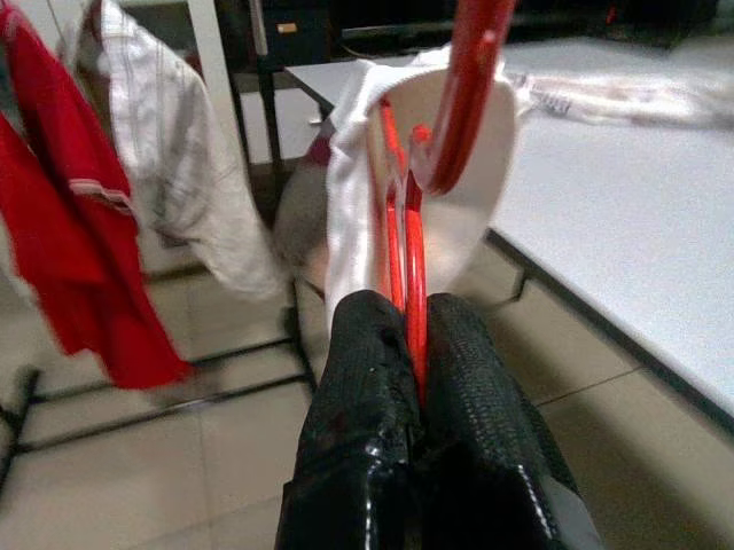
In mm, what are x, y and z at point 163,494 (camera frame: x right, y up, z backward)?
(-385, -438, -892)

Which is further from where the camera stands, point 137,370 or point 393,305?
point 137,370

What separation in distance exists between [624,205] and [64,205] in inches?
26.97

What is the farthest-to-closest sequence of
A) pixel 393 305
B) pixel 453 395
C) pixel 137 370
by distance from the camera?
pixel 137 370, pixel 393 305, pixel 453 395

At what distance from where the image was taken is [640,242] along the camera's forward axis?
1.042 ft

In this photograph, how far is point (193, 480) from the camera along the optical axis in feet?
2.98

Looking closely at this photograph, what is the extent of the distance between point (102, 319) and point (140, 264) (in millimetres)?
128

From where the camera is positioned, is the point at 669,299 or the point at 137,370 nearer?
the point at 669,299

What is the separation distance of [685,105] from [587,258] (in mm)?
364

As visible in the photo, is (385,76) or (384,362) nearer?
(384,362)

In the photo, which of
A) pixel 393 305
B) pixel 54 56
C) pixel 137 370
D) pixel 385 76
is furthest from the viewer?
pixel 137 370

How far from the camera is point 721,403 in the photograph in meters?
0.20

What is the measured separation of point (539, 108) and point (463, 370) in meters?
0.59

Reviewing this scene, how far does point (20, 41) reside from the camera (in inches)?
23.33

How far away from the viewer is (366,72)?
0.13 m

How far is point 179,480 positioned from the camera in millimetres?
911

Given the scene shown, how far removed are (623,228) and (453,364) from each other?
32.2cm

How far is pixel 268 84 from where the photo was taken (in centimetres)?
79.0

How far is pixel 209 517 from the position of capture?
85.3cm

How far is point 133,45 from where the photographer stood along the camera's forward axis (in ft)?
2.14

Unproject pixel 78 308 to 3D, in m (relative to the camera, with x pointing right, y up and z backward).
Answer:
(-0.474, -0.069, -0.772)

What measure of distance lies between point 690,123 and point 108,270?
0.82m

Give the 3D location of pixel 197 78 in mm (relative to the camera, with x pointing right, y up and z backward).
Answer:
(-235, 268, -659)
